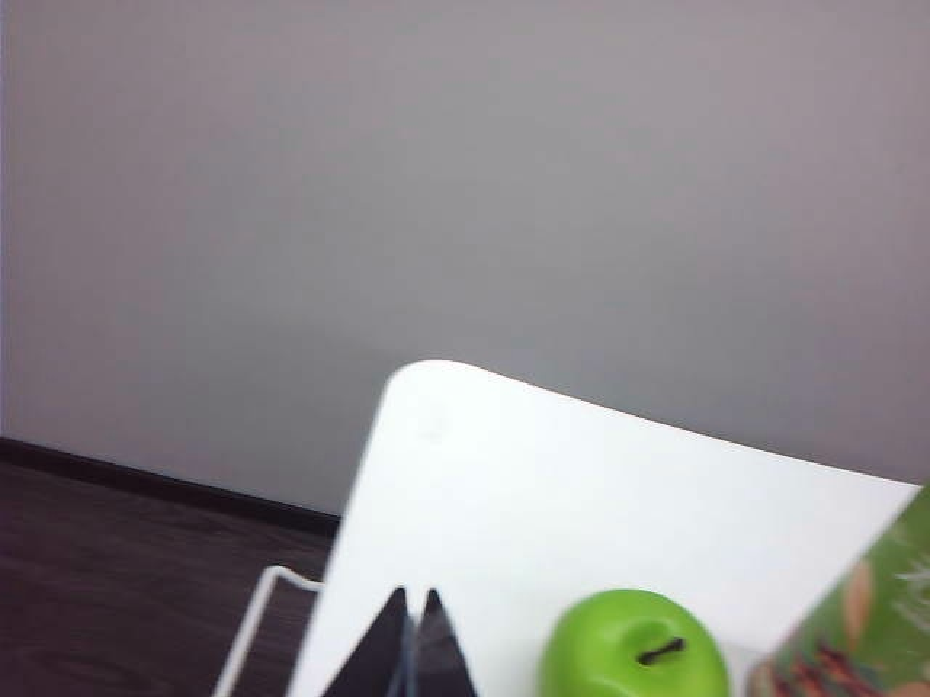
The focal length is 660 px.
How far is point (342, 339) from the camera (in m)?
0.90
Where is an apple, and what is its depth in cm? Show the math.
Pixel: (632, 661)
Opposite edges: (548, 643), (714, 643)
Size in pixels = 714 − 548 = 166 px
True size ≈ 7.0 cm
Distance = focal length × true size / size in pixels = 660 × 7.0 / 166 = 27.8 cm
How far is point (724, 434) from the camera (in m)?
0.93
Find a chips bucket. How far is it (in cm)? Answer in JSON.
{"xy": [872, 625], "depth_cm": 26.5}
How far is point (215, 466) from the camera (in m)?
1.08
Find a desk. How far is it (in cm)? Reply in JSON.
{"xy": [581, 492], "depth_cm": 42.7}
